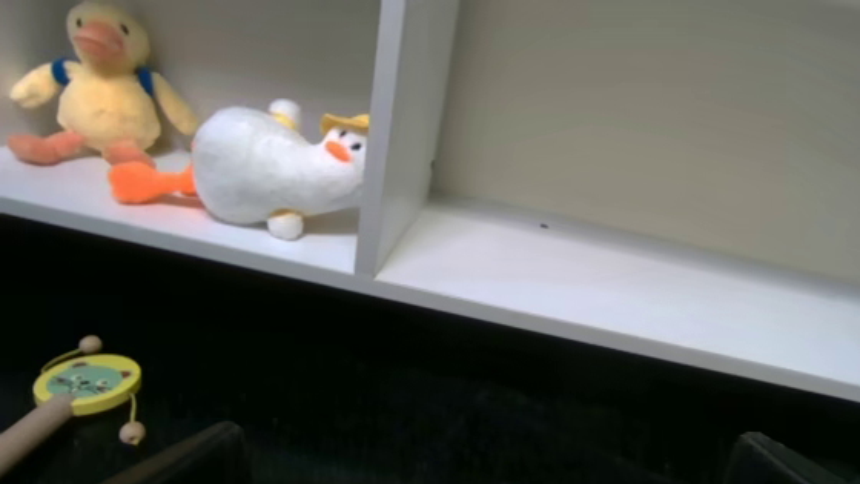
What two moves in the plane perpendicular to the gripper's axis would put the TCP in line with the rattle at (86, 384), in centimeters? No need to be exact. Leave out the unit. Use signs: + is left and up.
[23, -11]
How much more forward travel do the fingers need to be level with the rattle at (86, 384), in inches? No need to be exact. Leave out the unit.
6
